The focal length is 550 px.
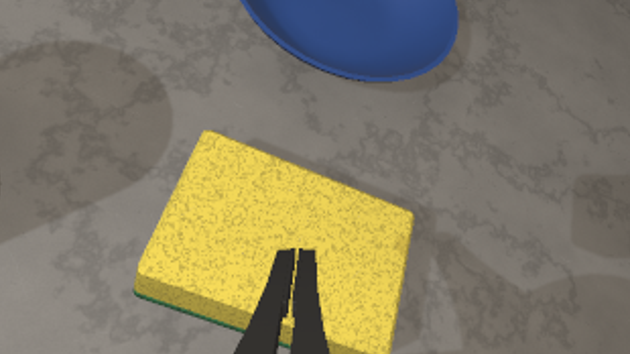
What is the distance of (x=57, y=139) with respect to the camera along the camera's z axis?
9.77 inches

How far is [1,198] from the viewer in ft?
0.760

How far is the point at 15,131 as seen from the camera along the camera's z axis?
24.4cm

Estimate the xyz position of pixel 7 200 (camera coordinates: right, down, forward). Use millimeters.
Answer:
(-120, 8, 232)

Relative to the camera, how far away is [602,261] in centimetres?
31.3

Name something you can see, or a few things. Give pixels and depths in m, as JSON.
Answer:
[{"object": "sponge", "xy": [267, 214], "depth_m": 0.225}]

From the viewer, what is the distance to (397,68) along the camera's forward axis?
0.308m

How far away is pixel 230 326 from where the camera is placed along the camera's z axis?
0.762 feet

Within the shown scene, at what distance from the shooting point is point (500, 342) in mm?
272

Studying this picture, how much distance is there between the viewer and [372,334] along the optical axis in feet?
0.713
